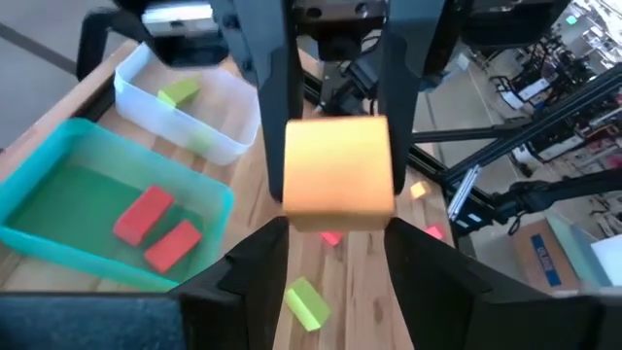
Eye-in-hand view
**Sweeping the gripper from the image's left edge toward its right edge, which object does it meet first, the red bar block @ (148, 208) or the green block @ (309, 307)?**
the red bar block

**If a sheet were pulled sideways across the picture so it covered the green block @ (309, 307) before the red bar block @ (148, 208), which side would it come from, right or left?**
right

